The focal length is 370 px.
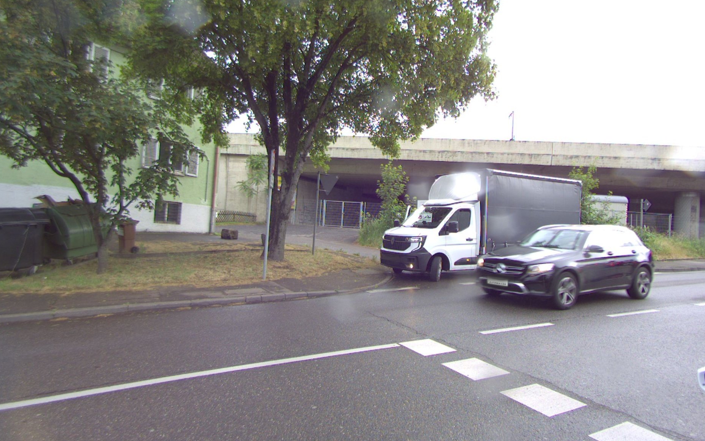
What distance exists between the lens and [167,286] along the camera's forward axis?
7.96m

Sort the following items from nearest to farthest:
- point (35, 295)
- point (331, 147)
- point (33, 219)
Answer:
point (35, 295), point (33, 219), point (331, 147)

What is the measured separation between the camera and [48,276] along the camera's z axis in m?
7.94

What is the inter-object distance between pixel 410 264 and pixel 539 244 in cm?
341

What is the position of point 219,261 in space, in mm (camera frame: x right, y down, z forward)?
(-3754, 1109, 10592)

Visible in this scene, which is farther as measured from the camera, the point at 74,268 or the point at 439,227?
the point at 439,227

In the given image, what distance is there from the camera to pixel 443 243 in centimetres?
1075

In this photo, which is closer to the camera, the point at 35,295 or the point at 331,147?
the point at 35,295

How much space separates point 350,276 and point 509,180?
5.90 m

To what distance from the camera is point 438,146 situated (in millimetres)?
29782

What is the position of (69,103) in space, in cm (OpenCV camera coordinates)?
(-600, -238, 794)

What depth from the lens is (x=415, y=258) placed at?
10423mm

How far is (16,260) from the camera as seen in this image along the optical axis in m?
7.95

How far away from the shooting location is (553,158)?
94.1 feet

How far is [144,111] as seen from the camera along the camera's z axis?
6913 millimetres

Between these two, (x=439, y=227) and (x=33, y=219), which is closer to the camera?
(x=33, y=219)

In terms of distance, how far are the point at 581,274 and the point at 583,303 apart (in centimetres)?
55

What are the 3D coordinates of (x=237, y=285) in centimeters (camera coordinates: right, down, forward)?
(-260, 141, 851)

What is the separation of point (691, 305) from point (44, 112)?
45.9 feet

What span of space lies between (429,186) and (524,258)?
5229 mm

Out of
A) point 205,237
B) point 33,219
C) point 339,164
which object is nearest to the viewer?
point 33,219

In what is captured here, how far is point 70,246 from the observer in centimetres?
900

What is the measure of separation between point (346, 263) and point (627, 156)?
2665cm
